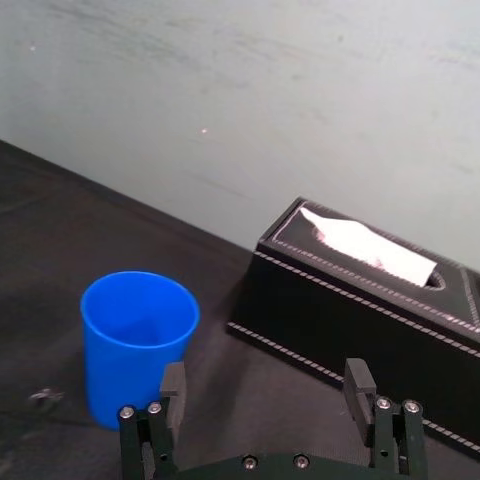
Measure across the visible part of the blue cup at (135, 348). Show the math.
Physical span ~ 5.4 cm
Edges: (85, 352), (186, 345)
Apparent span = sqrt((186 - 85)**2 + (352 - 345)**2) = 101 px
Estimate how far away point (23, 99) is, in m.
0.836
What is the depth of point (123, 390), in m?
0.213
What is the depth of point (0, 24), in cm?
78.9
